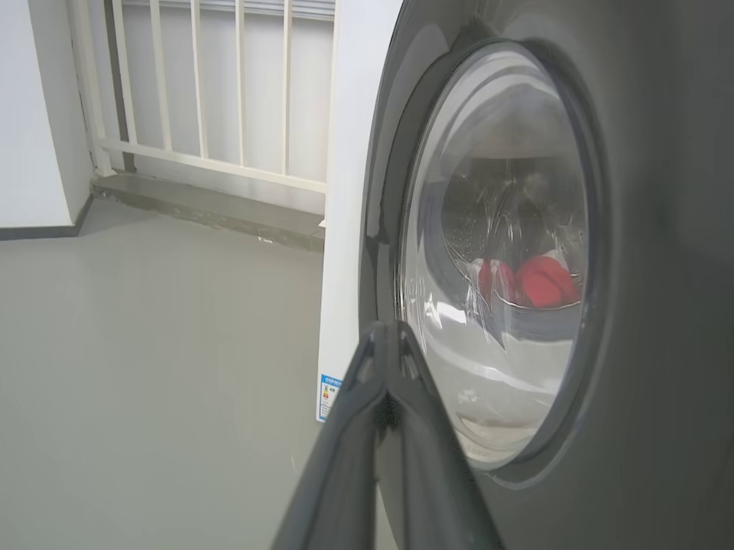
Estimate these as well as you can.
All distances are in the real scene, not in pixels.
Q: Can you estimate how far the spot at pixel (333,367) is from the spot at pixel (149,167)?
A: 1.138 m
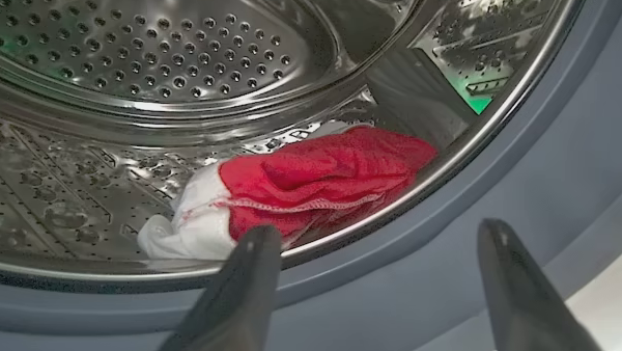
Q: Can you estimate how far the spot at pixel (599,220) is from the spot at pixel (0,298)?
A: 0.218 m
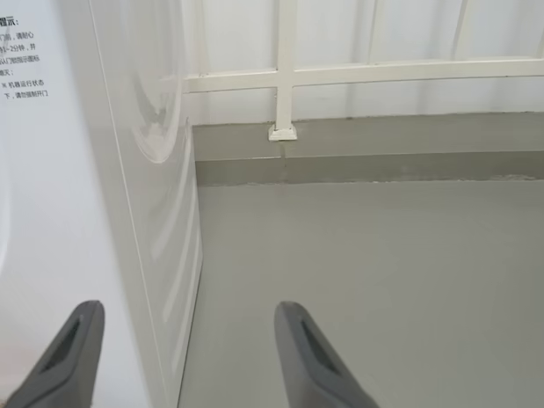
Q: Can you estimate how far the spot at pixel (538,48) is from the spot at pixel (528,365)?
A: 0.800 m
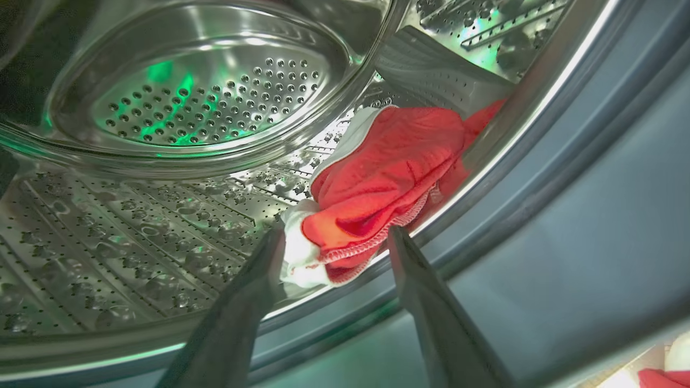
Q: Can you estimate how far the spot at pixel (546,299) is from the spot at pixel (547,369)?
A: 0.029 m
